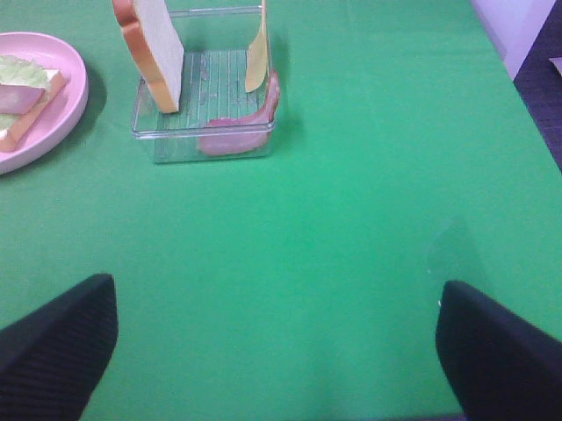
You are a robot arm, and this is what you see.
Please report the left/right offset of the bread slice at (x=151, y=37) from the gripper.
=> left: 116 millimeters
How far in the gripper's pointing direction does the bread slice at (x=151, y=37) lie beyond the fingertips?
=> 346 millimeters
